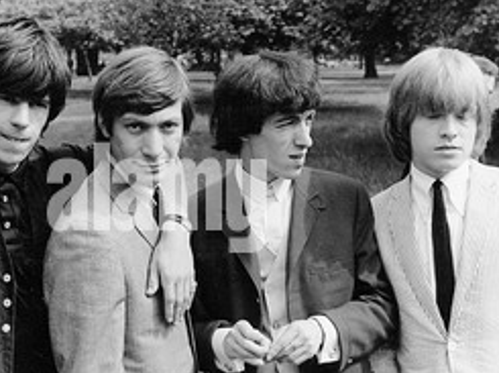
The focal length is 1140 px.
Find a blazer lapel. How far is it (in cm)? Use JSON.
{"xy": [475, 233], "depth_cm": 237.2}
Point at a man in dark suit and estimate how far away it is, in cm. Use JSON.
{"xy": [286, 294], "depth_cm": 238.1}
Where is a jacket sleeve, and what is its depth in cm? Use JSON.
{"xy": [92, 359], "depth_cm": 219.5}
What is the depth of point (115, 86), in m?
2.31
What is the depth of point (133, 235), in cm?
226.3
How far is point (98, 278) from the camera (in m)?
2.19
